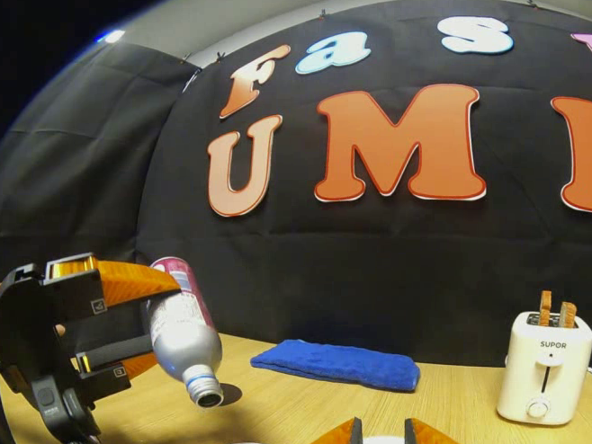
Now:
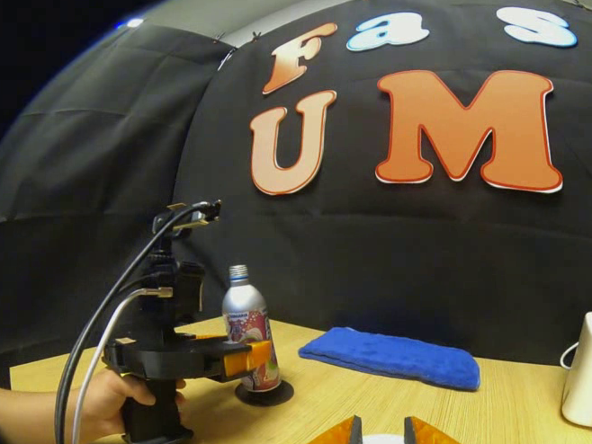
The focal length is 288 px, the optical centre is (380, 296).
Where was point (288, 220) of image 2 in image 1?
[240, 240]
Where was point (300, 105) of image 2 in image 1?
[250, 130]
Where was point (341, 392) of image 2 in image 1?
[284, 395]
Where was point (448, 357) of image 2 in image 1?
[388, 362]
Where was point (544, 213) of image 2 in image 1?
[471, 220]
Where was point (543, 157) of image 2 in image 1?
[467, 166]
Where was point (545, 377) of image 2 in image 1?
[486, 378]
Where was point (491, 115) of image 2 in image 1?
[418, 130]
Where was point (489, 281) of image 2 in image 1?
[423, 288]
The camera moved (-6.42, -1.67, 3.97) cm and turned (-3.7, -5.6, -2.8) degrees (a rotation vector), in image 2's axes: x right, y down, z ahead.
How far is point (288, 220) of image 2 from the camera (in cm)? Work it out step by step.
Same point in image 1: (240, 240)
Lens distortion: too large to triangulate
Estimated depth ≈ 67.0 cm
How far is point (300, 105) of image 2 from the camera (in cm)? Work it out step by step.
Same point in image 1: (250, 130)
Lens distortion: too large to triangulate
Estimated depth ≈ 56.6 cm
